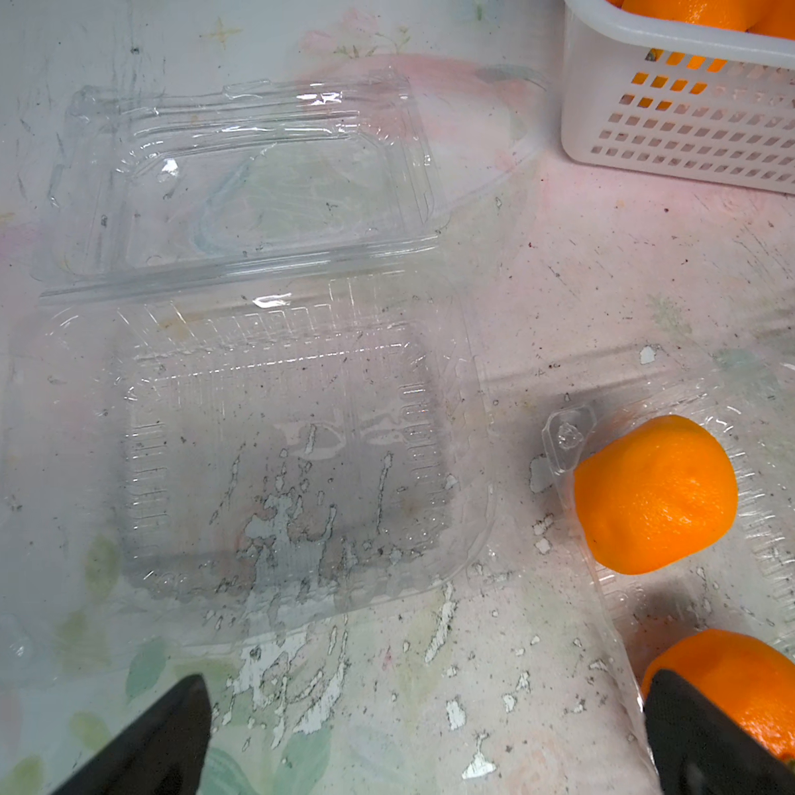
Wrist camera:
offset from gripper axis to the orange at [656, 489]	Right by 9.7 centimeters, down by 2.1 centimeters
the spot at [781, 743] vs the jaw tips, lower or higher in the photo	Lower
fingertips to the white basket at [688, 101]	Right by 14.4 centimeters, up by 12.6 centimeters, forward by 23.4 centimeters
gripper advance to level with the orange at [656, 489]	9.4 centimeters
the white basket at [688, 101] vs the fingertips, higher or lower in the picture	Higher
